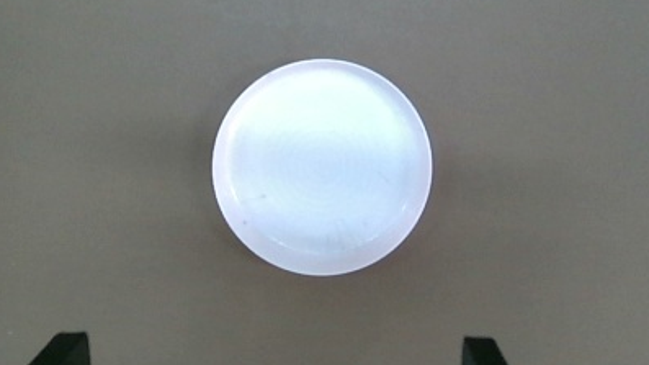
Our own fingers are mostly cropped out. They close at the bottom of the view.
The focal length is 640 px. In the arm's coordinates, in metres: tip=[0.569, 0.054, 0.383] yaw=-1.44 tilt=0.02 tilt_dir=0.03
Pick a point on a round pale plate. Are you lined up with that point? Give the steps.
Round pale plate: pixel (322, 161)
Going straight down, the gripper lands at: (306, 149)
Error right in the image ≈ 0.013 m
Error up in the image ≈ -0.010 m
Image right, in the arm's axes = (cos(yaw), sin(yaw)) = (cos(-1.44), sin(-1.44)) = (0.130, -0.991)
Image up, in the arm's axes = (-sin(yaw), cos(yaw)) = (0.991, 0.130)
Move = error right * image right + error up * image up = 0.013 * (0.130, -0.991) + (-0.010) * (0.991, 0.130) = (-0.008, -0.014) m
New position = tip + move = (0.569, 0.054) + (-0.008, -0.014) = (0.561, 0.040) m
Distance to move = sqrt((-0.008)^2 + (-0.014)^2) = 0.016 m
Lined up (within 0.02 m)? 0.016 < 0.02, so yes
